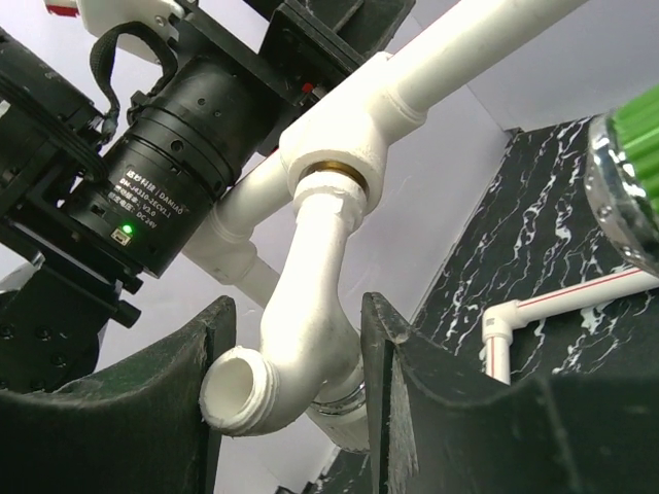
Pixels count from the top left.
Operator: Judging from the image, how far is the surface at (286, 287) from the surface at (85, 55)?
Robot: around 0.551 m
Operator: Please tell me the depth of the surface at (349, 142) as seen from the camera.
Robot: around 0.168 m
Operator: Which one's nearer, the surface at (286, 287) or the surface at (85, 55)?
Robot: the surface at (286, 287)
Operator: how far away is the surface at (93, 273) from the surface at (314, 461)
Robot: around 0.584 m
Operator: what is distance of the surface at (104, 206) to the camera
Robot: around 0.196 m
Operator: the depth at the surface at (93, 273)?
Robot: around 0.196 m
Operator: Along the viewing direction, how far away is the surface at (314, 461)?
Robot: around 0.679 m
